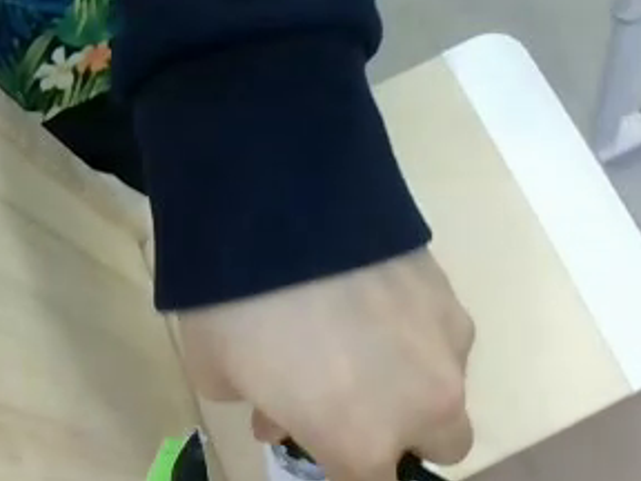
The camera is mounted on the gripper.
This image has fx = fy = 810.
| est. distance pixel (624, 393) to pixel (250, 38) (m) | 0.230 |
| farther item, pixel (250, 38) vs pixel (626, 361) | pixel (626, 361) |
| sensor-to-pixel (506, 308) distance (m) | 0.362 |
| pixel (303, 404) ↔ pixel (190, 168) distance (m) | 0.075 |
